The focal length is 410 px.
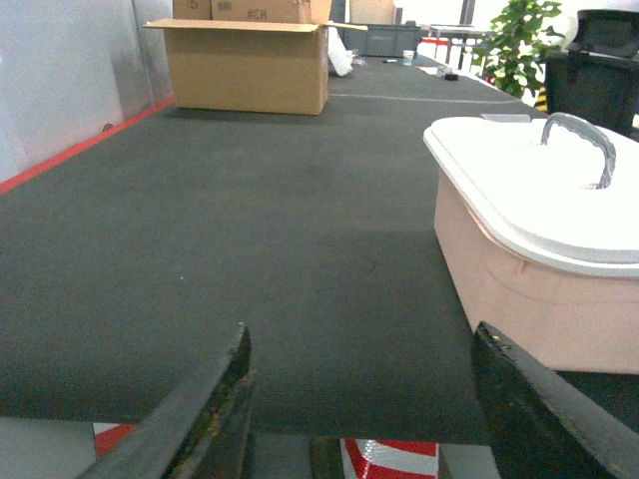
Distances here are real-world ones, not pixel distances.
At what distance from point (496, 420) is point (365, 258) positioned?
452 mm

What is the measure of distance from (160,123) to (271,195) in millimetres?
588

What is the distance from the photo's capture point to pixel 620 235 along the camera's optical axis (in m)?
0.271

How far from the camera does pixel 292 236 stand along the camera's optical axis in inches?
23.05

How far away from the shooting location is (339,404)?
1.202 feet

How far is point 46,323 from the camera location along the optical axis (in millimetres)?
421

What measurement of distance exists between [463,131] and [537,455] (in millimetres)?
463

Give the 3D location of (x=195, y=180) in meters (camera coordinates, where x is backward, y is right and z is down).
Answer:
(-0.763, -0.249, -0.133)

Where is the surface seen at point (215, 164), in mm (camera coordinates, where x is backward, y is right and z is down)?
(-841, -233, -179)

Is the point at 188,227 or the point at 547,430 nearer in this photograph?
the point at 547,430

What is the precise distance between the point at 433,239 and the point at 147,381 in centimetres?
40.5

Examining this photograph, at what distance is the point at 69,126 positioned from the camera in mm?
907

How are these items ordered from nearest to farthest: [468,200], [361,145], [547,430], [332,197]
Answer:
[547,430]
[468,200]
[332,197]
[361,145]

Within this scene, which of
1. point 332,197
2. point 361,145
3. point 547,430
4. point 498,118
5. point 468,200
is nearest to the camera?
point 547,430

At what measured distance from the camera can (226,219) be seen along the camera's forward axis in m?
0.629

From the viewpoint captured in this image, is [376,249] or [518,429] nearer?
[518,429]

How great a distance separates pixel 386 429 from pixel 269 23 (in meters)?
1.053

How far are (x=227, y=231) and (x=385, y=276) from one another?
24.7 centimetres

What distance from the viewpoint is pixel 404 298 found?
0.467m

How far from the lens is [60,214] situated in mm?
630

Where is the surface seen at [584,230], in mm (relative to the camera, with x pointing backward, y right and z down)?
(-276, 178, -14)

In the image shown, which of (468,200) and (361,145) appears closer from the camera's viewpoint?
(468,200)

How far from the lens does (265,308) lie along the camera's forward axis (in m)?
0.448
